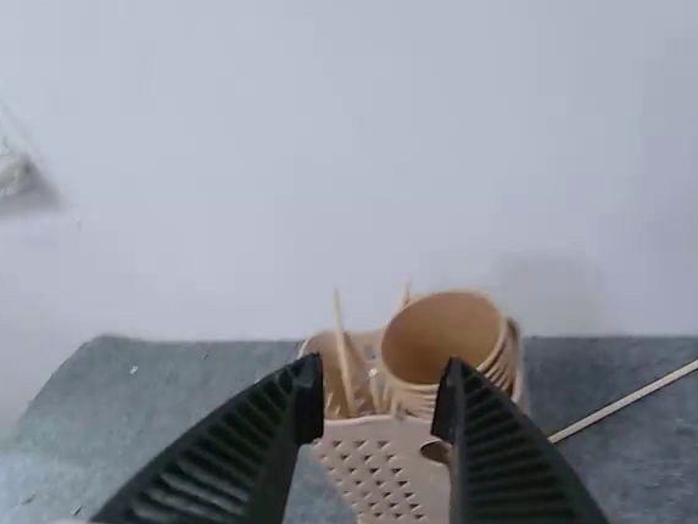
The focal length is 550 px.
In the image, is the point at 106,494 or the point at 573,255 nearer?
the point at 573,255

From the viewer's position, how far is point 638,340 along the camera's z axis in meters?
0.478

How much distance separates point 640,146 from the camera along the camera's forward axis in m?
0.403

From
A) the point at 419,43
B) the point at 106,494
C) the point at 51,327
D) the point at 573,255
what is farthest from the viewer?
the point at 51,327

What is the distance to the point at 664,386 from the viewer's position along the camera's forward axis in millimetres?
433

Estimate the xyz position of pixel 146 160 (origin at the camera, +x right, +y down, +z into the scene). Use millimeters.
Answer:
(-200, -101, 554)

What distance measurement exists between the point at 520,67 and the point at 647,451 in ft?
0.966

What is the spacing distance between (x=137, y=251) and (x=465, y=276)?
1.235ft

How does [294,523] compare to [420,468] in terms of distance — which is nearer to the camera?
[420,468]

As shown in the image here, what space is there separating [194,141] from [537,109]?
1.011ft

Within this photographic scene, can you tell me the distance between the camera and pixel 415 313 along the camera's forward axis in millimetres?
351

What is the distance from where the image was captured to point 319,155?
0.492 m

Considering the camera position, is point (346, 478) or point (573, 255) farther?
point (573, 255)

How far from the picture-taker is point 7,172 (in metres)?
0.591

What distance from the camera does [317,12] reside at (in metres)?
0.420

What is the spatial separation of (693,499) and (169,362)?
546 mm

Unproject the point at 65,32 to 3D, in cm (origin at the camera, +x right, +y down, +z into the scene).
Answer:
(-24.5, -19.8, 48.6)

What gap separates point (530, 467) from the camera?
0.292ft

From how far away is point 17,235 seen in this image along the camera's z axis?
0.688 metres

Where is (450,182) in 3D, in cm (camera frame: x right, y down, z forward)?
(8.7, -6.8, 46.9)

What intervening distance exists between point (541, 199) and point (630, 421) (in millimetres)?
188

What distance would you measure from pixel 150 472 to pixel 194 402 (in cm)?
54.7

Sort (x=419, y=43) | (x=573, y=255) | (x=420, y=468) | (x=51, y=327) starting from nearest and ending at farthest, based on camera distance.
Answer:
(x=420, y=468)
(x=419, y=43)
(x=573, y=255)
(x=51, y=327)
